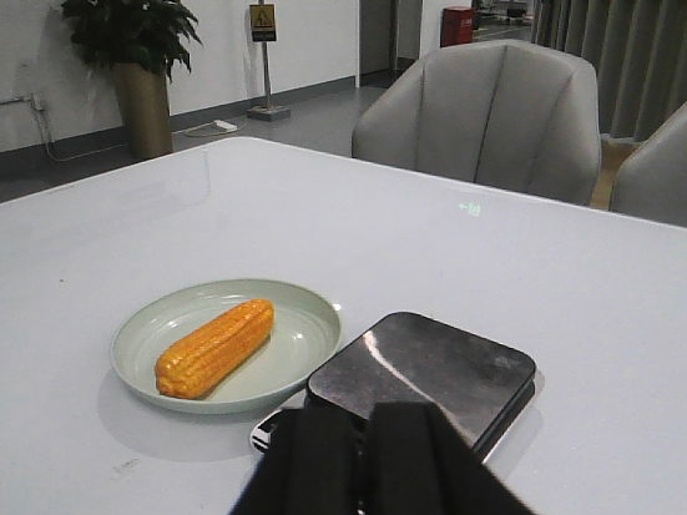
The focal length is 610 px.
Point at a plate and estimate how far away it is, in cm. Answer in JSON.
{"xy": [306, 331], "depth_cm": 57.3}
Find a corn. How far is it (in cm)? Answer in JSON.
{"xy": [197, 360], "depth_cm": 47.7}
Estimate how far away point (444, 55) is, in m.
1.232
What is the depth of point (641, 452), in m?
0.444
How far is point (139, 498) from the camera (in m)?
0.412
